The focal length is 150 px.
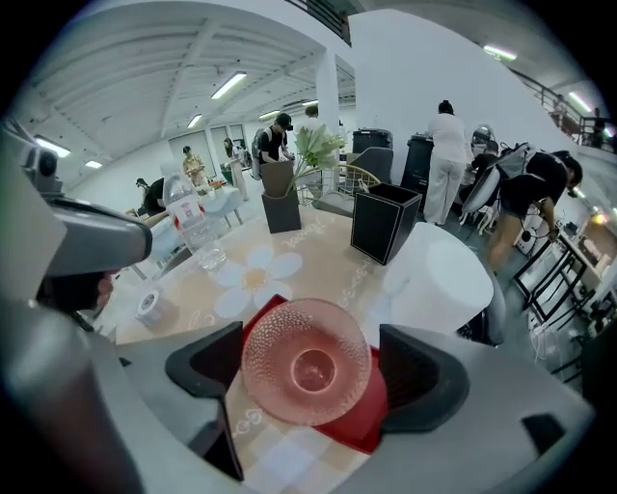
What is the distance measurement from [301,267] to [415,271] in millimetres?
182

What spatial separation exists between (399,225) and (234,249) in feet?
1.115

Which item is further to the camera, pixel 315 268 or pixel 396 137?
pixel 396 137

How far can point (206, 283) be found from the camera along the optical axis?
0.824 ft

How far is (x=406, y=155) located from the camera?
1.840m

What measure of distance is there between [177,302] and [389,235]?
39.9 cm

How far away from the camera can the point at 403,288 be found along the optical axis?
0.515ft

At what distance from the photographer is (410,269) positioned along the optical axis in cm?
14.7

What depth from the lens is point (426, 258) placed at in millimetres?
119

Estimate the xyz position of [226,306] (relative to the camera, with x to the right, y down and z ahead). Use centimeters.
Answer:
(-13.5, 8.9, 21.1)

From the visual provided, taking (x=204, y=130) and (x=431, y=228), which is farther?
(x=204, y=130)

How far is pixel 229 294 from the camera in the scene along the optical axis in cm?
22.9

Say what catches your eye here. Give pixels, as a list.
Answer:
- cup (307, 359)
- red tray (359, 417)

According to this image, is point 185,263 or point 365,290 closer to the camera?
point 365,290

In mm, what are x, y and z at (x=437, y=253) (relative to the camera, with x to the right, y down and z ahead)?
(130, 2, 119)

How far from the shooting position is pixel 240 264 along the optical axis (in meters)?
0.285

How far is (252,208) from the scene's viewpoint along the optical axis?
2.534m

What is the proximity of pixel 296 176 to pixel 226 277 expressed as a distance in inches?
11.07
